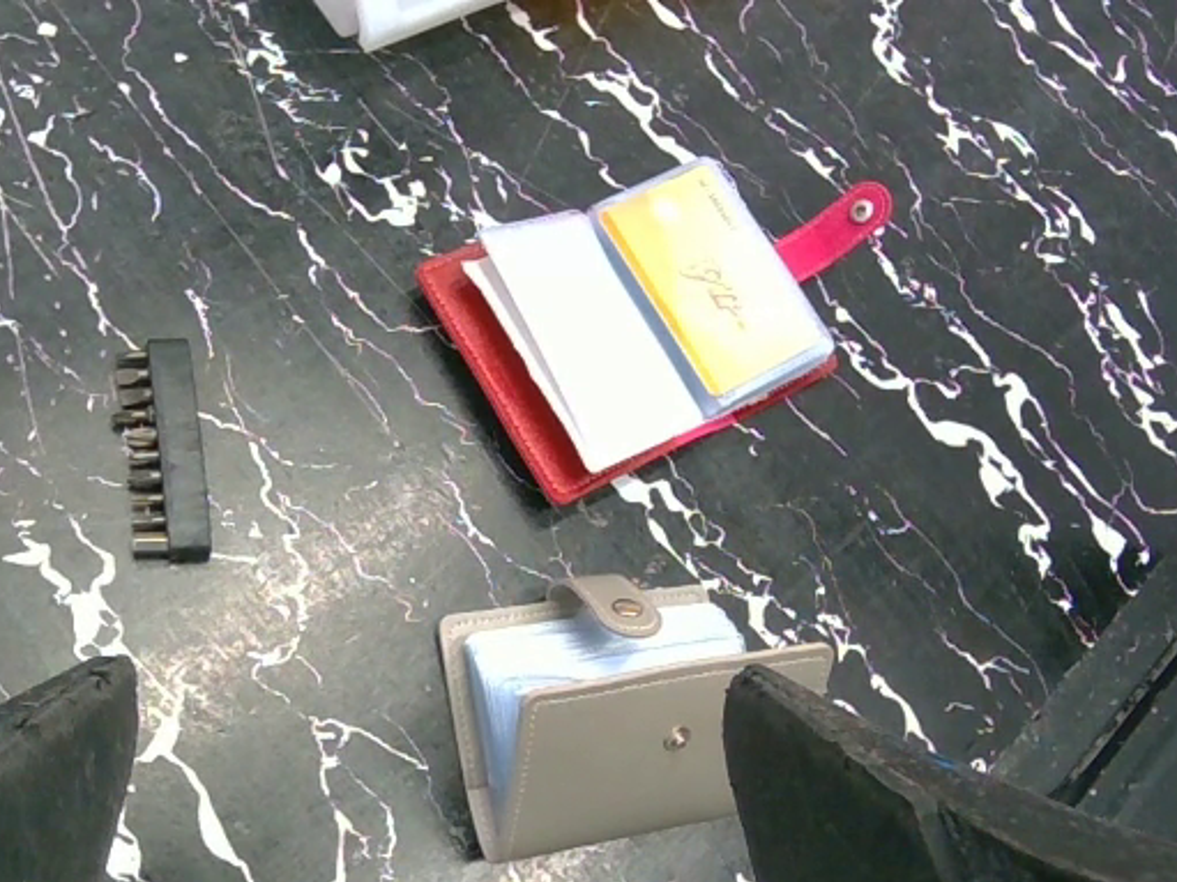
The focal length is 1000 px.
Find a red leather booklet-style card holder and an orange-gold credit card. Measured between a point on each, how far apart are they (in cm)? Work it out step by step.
Red leather booklet-style card holder: pixel (851, 219), depth ≈ 42.1 cm
Orange-gold credit card: pixel (722, 289), depth ≈ 38.6 cm
Gap across the image ≈ 7.6 cm
Depth gap = 42.1 - 38.6 = 3.5 cm
Distance = √(gap across the image² + depth gap²) = √(7.6² + 3.5²) = 8.4 cm
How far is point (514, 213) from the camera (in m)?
0.404
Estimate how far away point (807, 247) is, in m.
0.430
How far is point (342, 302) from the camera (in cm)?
37.1
